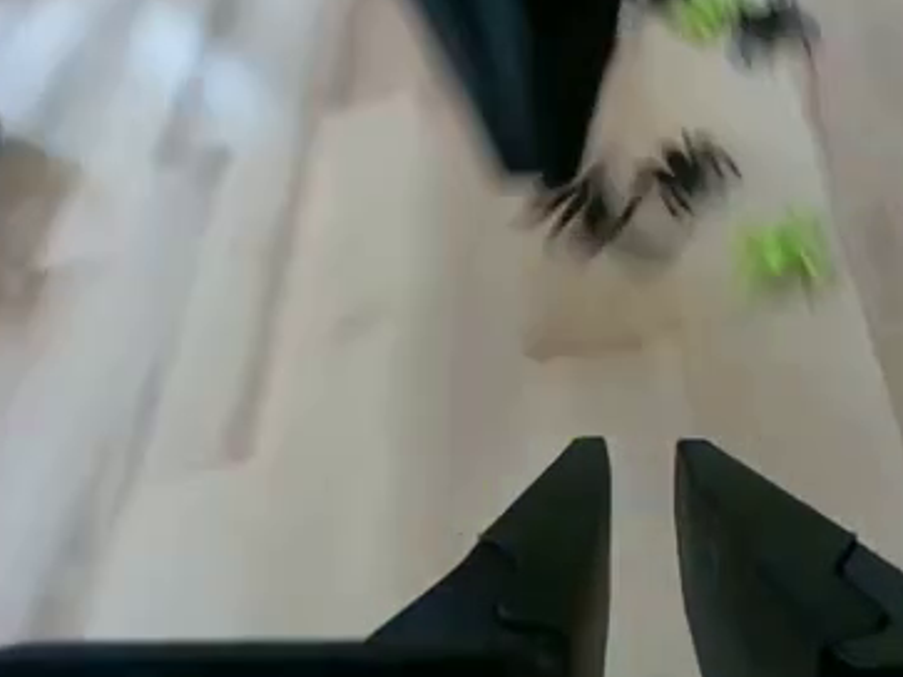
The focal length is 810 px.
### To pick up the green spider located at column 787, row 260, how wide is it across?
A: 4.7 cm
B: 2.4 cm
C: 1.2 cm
B

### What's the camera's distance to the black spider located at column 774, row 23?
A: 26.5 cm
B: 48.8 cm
A

